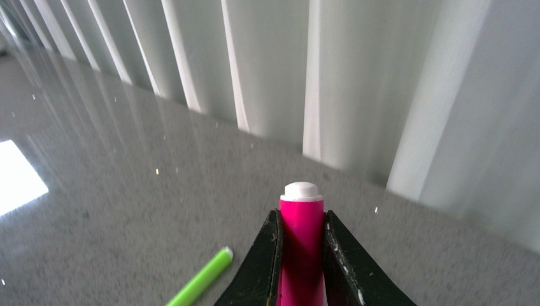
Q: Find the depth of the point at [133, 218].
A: 41.7 centimeters
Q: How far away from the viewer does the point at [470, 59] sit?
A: 27.9 centimeters
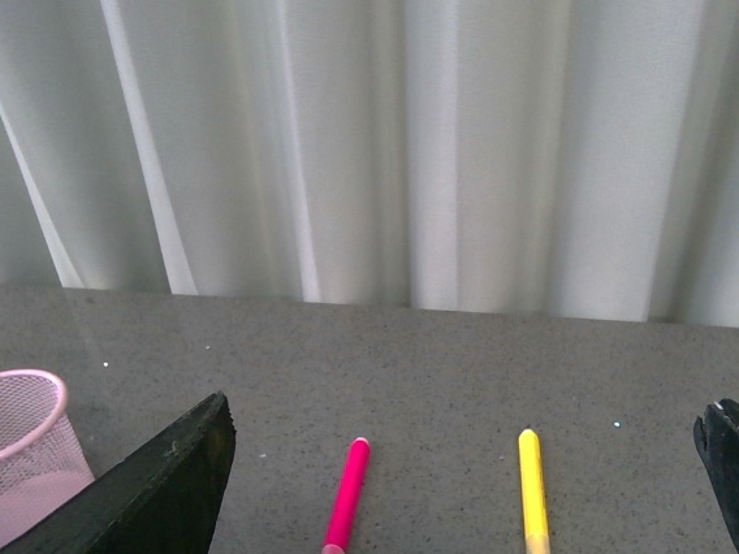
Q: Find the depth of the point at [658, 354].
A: 58.6 centimeters
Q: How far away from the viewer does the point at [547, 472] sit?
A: 45.8 centimeters
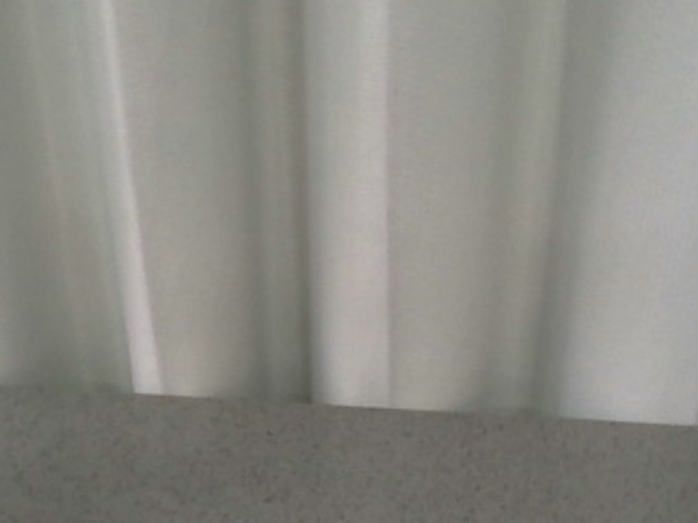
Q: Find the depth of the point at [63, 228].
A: 70.6 centimeters
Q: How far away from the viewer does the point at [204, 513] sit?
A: 57.7 centimeters
